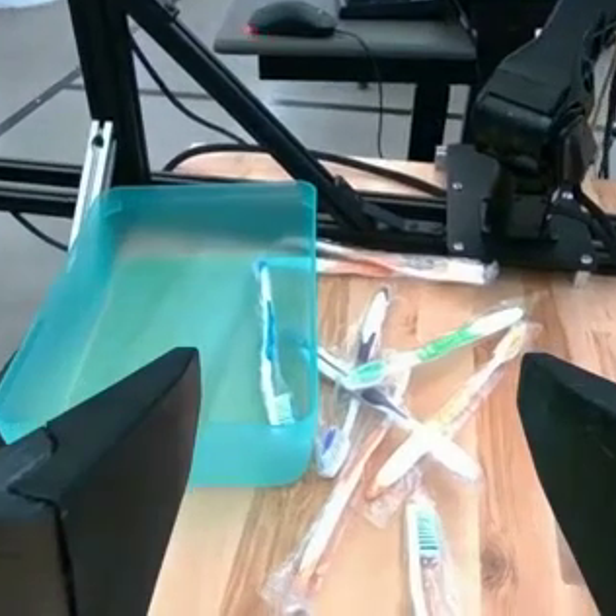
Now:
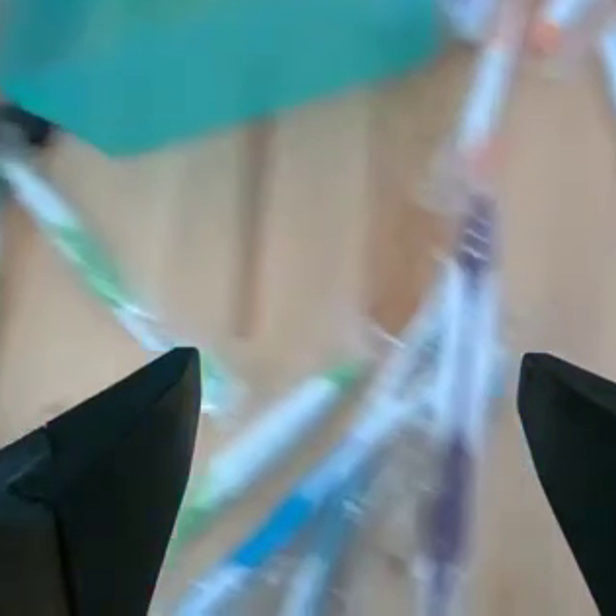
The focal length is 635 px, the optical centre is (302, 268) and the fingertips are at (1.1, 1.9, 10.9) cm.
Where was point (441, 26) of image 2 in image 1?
[311, 459]
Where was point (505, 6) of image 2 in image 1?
[354, 459]
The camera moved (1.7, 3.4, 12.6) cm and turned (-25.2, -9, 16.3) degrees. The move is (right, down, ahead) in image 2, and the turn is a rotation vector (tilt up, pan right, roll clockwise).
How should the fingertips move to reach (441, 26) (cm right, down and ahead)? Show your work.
In image 1: (311, 459)
Lens distortion: small
With the camera's turn undone = (311, 459) rotated by (25.2, 9, -16.3) degrees = (424, 153)
Shift in y = 153 − 26 = 127 px
Pixels from centre = 153 − 268 = -115 px
Depth = (focal length × move down − pixels from centre × move ahead) / shift = (635 × 3.4 − (-115) × 12.6) / 127 = (2159 − (-1449)) / 127 = 3608 / 127 = 28.4 cm
Right of the camera = (x − centre x) × depth / focal length = (441 − 302) × 28.4 / 635 = 6.2 cm
Down from the camera = (y − centre y) × depth / focal length = (26 − 268) × 28.4 / 635 = -10.8 cm
From the fingertips = (right, down, depth) − fingertips = (6.2, -10.8, 28.4) − (1.1, 1.9, 10.9) = (5.1, -12.7, 17.5) cm
Between the fingers? no
